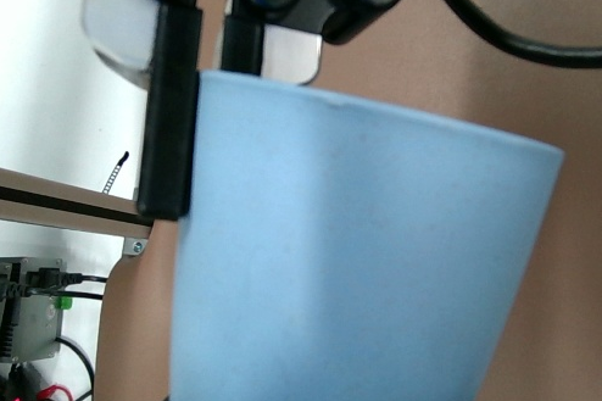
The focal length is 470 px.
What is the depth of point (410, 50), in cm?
47.9
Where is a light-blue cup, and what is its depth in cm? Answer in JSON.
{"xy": [357, 233], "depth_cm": 7.5}
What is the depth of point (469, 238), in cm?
8.1
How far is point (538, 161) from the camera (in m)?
0.083
